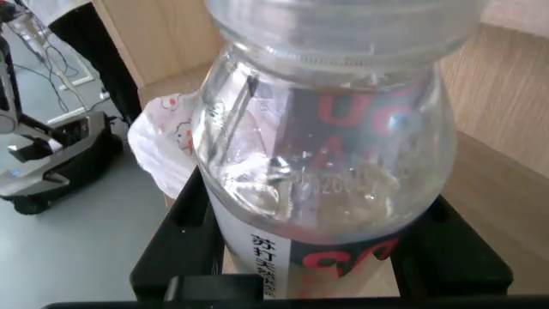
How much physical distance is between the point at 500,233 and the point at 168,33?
80.7 centimetres

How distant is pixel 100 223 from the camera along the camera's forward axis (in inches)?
53.18

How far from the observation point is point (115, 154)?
163.4 centimetres

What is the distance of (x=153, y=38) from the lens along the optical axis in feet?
2.431

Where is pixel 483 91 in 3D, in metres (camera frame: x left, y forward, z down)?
(-0.297, 0.391, -0.090)

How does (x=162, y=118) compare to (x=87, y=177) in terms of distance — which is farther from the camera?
(x=87, y=177)

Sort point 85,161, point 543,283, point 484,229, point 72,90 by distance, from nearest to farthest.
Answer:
point 543,283 < point 484,229 < point 85,161 < point 72,90

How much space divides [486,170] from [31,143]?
189.4cm

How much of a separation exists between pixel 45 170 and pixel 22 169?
0.379 feet

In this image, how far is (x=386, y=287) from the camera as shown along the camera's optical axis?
303 millimetres

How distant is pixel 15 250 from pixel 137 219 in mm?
560

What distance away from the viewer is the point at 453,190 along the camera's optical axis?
0.372m

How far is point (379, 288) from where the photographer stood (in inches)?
11.97

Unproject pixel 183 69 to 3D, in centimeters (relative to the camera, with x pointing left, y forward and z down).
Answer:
(26.0, 81.2, -24.9)

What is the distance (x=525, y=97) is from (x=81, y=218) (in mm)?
1682

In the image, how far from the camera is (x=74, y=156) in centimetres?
141.6

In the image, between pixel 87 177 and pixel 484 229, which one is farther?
pixel 87 177

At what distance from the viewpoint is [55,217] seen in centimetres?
141.1

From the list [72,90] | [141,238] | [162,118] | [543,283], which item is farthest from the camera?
[72,90]

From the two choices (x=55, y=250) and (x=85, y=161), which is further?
(x=85, y=161)

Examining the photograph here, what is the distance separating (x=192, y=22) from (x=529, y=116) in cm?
74.1

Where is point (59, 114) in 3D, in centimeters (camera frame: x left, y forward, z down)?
(137.5, 179.6, -26.1)

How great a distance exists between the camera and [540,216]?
325 millimetres
